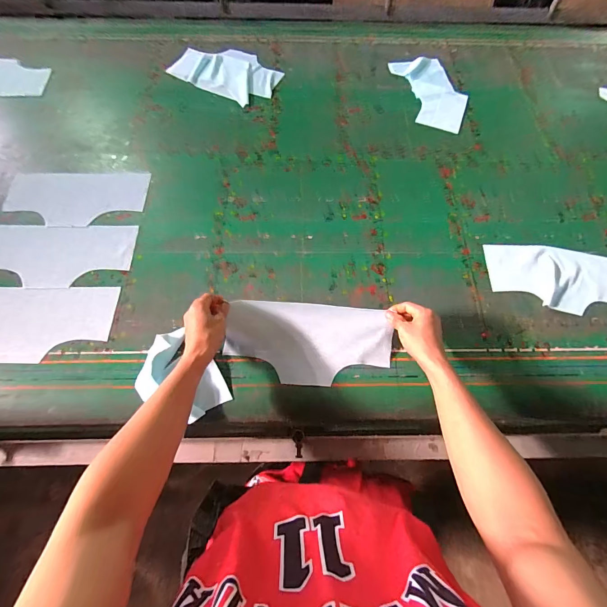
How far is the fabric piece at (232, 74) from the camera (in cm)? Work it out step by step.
Edge pixels: (181, 55), (272, 96)
Real size ≈ 28.1 cm
Size in pixels = √((272 - 181)² + (96 - 55)²) = 100 px
Focal length ≈ 340 px
Distance = focal length · real size / size in pixels = 340 · 28.1 / 100 = 95.5 cm
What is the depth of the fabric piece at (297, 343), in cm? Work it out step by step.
Edge pixels: (224, 338), (391, 353)
Real size ≈ 30.3 cm
Size in pixels = √((391 - 224)² + (353 - 338)²) = 168 px
Distance = focal length · real size / size in pixels = 340 · 30.3 / 168 = 61.3 cm
